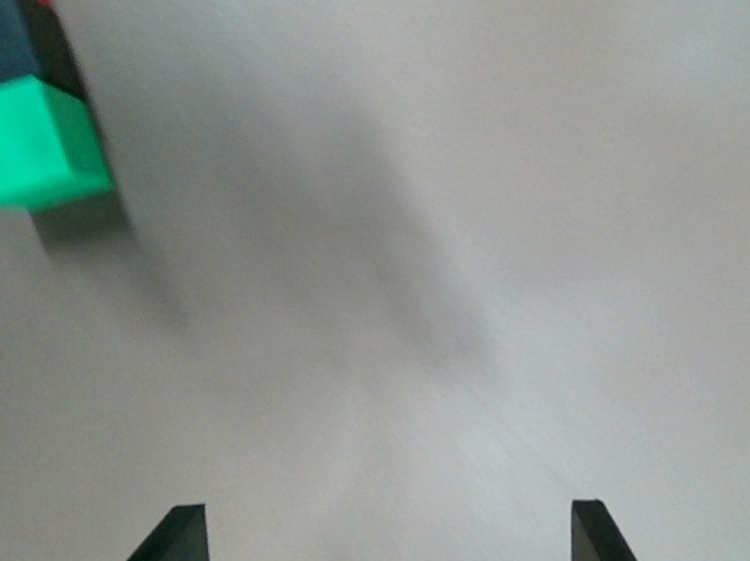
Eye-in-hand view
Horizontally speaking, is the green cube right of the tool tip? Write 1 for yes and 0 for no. 0
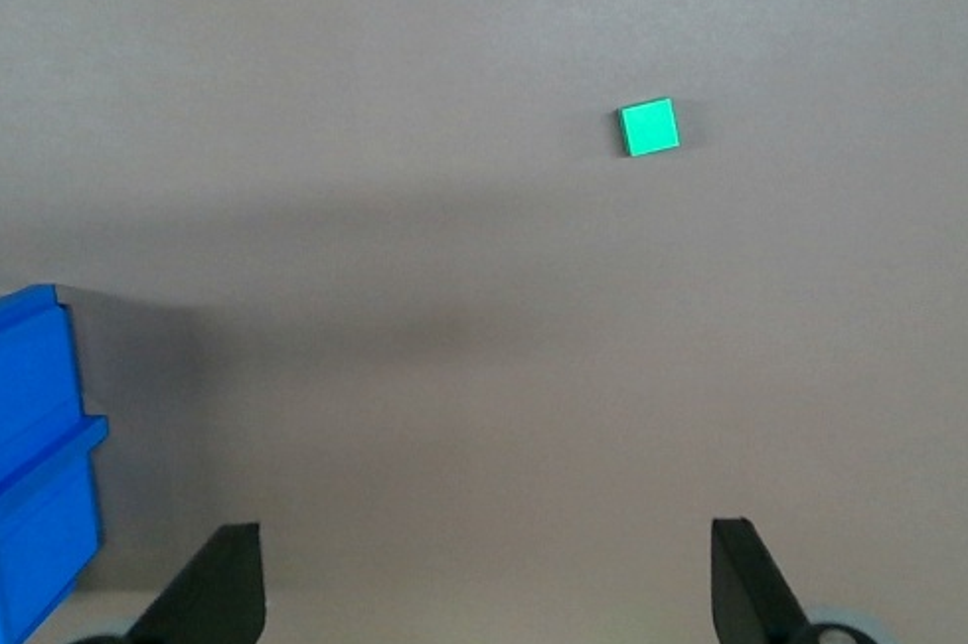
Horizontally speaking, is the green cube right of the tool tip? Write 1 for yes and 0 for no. 1
